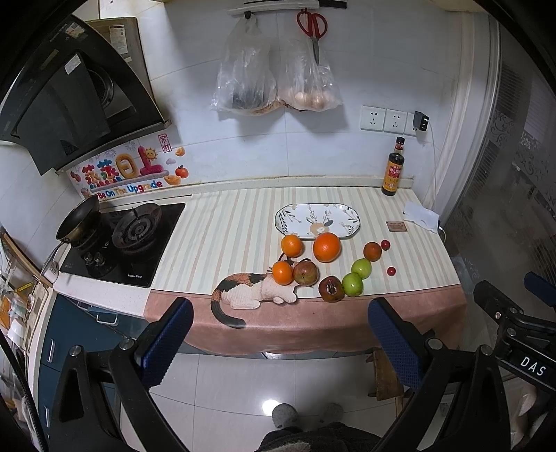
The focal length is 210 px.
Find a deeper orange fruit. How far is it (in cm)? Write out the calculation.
Location: (327, 247)
Endpoints: (326, 232), (326, 262)
Span in the image = 262 - 232 = 30 px
True span ≈ 8.3 cm
Distance = focal length × true span / span in the image = 210 × 8.3 / 30 = 58.1 cm
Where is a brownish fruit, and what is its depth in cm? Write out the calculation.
Location: (330, 289)
Endpoints: (319, 293), (342, 286)
Span in the image = √((342 - 319)² + (293 - 286)²) = 24 px
True span ≈ 5.7 cm
Distance = focal length × true span / span in the image = 210 × 5.7 / 24 = 49.9 cm
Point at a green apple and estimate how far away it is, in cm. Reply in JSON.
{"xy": [352, 283], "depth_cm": 49.8}
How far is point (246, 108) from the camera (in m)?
0.524
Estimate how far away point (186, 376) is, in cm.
103.1
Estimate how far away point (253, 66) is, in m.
0.425
